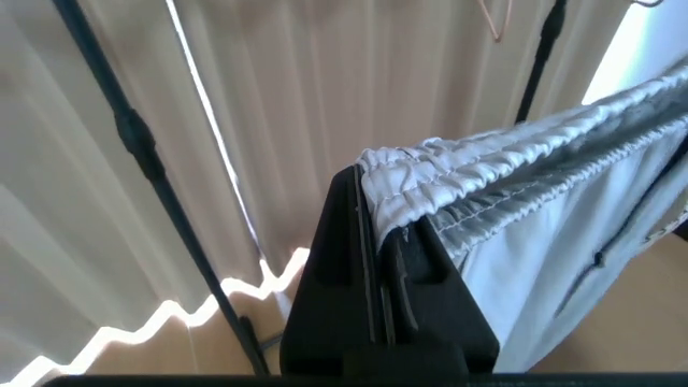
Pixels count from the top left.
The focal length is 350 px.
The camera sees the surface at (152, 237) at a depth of 33.2 inches.
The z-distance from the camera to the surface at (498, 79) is 42.2 inches.
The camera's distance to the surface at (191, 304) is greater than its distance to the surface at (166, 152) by 12.0 inches.
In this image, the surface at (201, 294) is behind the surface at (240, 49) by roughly 15.2 inches.
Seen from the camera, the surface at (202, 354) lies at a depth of 40.4 inches.
